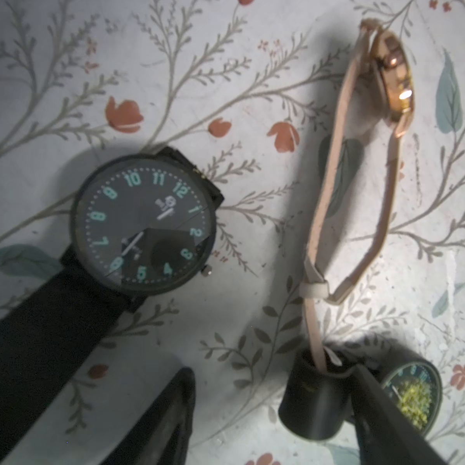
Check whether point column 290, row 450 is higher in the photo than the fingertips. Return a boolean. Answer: false
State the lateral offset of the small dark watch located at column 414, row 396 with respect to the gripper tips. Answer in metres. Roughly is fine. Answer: 0.06 m right
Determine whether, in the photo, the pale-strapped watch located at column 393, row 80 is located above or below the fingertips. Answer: above
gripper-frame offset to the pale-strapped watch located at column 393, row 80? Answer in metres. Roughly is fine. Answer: 0.04 m right, then 0.09 m up, then 0.03 m forward
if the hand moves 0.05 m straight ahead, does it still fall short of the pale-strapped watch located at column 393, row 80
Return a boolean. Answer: false
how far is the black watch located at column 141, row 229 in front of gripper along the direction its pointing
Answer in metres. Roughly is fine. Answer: 0.01 m
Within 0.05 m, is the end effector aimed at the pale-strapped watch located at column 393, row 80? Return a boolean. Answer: false
